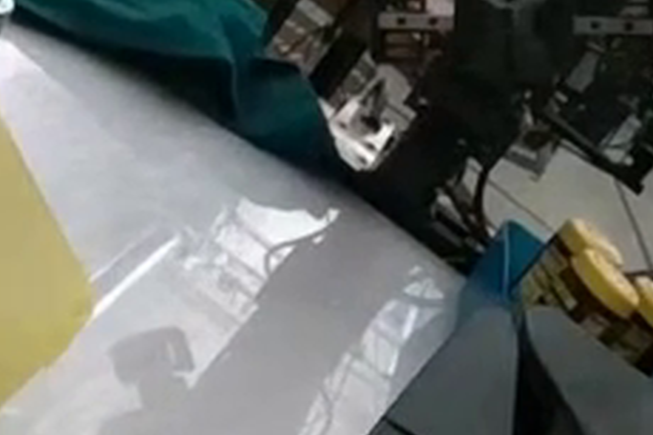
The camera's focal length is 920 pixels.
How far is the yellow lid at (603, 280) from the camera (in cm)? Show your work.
True size ≈ 4.9 cm
Edges: (582, 254), (631, 313)
Size in pixels = √((631 − 582)² + (313 − 254)²) = 77 px
Depth = focal length × true size ÷ size in pixels = 920 × 4.9 ÷ 77 = 58.5 cm
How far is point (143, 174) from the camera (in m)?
0.549
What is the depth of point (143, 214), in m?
0.512
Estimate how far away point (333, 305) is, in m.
0.574
